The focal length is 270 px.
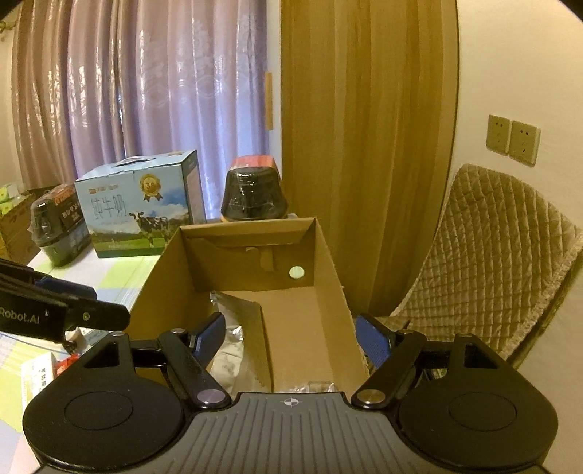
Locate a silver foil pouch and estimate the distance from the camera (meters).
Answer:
[233,328], 0.308 meters

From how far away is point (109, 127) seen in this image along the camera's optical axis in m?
1.175

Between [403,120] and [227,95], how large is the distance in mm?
956

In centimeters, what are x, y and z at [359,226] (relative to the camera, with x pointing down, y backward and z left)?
(-7.1, -77.1, -20.0)

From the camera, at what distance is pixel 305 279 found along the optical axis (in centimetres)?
45.6

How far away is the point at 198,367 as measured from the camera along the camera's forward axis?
0.069m

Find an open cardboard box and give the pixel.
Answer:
(328,263)

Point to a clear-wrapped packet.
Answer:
(313,387)

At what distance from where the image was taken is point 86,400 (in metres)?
0.044

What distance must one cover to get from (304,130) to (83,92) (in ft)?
4.737

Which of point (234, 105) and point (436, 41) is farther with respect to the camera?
point (234, 105)

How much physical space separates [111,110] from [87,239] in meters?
1.009

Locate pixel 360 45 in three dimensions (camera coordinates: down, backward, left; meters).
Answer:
(-0.498, -0.504, -0.172)

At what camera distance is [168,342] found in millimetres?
83

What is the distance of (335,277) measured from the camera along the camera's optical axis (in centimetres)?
28.5

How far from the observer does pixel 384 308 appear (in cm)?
96.6

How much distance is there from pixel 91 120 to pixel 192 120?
654 millimetres

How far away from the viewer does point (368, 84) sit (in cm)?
55.9

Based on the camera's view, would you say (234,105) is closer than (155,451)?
No

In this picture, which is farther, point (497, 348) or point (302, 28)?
point (302, 28)
